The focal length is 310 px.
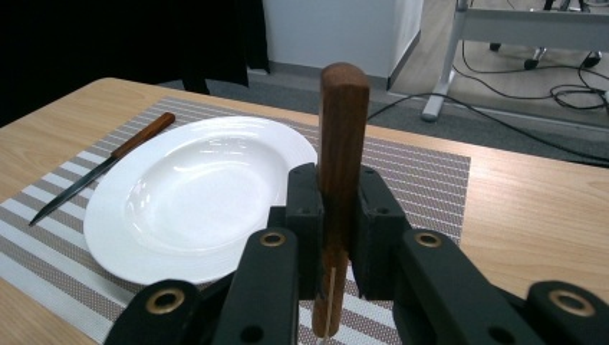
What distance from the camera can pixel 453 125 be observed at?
147.7 cm

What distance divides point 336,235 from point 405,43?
2043 millimetres

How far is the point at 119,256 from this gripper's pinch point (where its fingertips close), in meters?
0.202

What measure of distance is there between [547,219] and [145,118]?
0.497m

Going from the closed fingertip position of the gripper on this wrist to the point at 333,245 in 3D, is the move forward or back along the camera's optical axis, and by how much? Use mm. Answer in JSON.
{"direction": "back", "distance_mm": 22}

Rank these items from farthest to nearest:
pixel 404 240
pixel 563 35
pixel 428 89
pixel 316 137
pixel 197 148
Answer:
pixel 428 89, pixel 563 35, pixel 316 137, pixel 197 148, pixel 404 240

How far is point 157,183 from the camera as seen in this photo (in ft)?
1.053

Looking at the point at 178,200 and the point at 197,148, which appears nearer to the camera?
the point at 178,200

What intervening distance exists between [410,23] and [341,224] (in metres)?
2.069

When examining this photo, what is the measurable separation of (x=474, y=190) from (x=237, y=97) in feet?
5.611

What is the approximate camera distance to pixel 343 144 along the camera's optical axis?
0.256 ft

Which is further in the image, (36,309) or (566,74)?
(566,74)

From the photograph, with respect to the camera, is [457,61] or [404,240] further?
[457,61]

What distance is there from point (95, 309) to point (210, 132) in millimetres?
198

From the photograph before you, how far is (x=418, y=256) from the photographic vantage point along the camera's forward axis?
65 mm

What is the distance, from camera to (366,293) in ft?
0.258

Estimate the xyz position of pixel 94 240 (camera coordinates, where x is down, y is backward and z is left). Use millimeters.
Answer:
(54, -246, 166)

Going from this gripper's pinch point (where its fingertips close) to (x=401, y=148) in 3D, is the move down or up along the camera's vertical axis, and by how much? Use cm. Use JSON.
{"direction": "up", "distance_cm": 3.3}

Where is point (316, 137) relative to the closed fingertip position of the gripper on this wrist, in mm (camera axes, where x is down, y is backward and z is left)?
(-50, -275, -7)

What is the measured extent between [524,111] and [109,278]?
5.912ft

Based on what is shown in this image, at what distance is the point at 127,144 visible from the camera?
0.388m

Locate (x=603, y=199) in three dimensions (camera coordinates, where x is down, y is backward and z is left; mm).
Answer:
(24, -282, -272)

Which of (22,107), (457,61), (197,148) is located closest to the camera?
(197,148)

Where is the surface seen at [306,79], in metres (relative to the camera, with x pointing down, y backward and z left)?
(-0.574, -1.942, -0.017)

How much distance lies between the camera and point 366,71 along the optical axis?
1.751 meters

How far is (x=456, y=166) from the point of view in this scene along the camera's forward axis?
327mm

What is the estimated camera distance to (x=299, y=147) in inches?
12.53
